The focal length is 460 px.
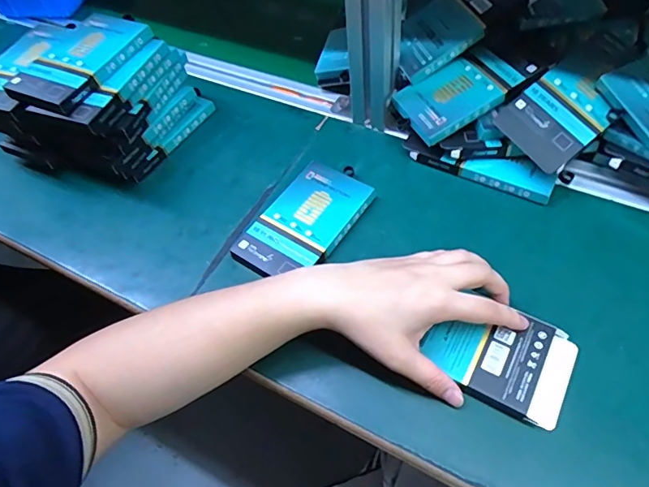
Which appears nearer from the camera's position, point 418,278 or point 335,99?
point 418,278

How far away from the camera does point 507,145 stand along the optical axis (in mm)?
451

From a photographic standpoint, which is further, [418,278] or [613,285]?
[613,285]

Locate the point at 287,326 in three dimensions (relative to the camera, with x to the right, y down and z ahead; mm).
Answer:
(-27, 62, 344)

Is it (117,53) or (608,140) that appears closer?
(608,140)

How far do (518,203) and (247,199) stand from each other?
0.274 m

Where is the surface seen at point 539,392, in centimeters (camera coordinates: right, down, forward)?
(15.9, 11.0, 33.6)

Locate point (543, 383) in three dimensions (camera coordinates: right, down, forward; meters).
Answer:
(0.164, 0.104, 0.339)

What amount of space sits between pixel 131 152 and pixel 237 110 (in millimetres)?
143

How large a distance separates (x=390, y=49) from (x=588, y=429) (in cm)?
37.6

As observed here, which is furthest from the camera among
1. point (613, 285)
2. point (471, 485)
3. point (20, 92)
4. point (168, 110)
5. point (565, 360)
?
point (168, 110)

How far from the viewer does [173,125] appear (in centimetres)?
53.1

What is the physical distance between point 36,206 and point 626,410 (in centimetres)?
59.3

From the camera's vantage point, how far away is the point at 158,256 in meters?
0.458

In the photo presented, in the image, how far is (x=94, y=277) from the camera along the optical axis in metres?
0.451

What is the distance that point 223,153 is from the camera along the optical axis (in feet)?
1.719

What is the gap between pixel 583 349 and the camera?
0.360m

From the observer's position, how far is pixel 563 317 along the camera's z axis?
0.376 metres

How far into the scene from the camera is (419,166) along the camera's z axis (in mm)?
492

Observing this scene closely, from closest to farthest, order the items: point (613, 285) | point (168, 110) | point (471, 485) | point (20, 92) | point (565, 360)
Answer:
point (471, 485), point (565, 360), point (613, 285), point (20, 92), point (168, 110)

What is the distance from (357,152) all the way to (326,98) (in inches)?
3.97

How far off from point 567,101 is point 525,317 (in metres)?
0.217

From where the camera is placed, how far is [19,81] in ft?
1.506
